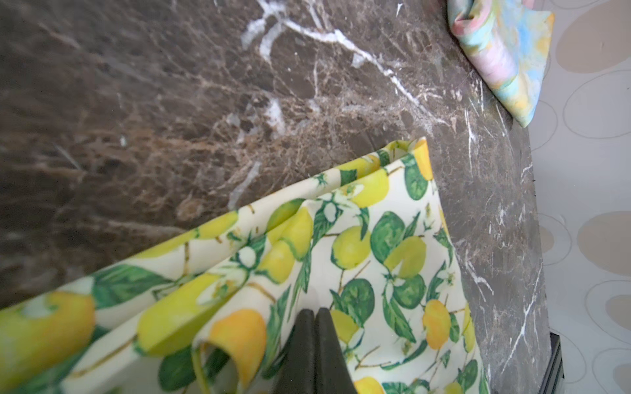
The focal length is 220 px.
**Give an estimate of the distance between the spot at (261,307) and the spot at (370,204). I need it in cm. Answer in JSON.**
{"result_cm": 6.5}

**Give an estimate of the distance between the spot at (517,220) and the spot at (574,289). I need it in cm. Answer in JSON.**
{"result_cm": 26.7}

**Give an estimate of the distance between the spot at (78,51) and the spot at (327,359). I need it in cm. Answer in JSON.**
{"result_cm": 11.5}

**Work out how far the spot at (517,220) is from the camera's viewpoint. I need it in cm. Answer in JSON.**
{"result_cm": 32.7}

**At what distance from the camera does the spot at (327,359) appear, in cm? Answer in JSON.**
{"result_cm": 6.8}

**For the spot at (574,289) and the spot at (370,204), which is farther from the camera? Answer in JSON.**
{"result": "spot at (574,289)"}

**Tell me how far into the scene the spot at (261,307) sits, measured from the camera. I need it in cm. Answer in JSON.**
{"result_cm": 6.7}

